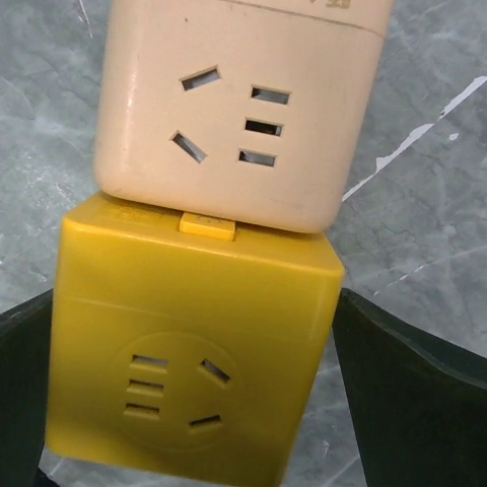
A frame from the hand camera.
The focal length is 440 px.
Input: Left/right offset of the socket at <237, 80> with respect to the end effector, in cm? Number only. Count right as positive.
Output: 0.9
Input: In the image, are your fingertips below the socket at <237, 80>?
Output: yes
